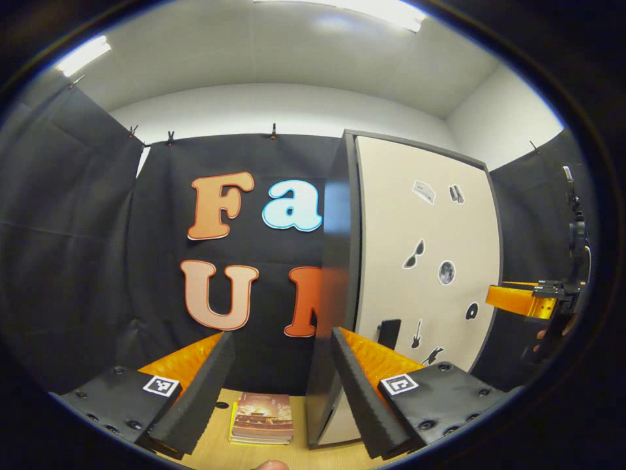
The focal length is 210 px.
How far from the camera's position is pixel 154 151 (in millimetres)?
742

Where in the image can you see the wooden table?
[217, 450]

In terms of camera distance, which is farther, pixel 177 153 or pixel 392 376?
pixel 177 153

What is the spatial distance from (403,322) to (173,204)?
935 mm

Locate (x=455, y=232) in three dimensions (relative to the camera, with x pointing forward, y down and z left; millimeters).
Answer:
(338, -6, -282)

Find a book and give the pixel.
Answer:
(263, 417)

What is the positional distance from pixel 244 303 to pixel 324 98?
190.4 centimetres

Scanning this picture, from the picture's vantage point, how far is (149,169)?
28.46 inches

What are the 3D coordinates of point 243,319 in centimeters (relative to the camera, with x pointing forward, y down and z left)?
(66.3, 34.9, 24.1)

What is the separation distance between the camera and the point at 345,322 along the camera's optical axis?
0.983ft

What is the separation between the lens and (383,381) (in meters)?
0.074

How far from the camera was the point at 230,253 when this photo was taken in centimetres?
71.3

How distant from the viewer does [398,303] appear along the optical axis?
0.310 m

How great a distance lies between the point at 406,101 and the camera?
5.080ft

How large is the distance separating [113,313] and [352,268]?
88.9 cm

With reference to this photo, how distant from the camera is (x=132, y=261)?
2.039 ft

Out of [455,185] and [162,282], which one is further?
[162,282]

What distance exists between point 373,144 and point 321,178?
0.493 metres

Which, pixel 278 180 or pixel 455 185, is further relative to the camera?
pixel 278 180
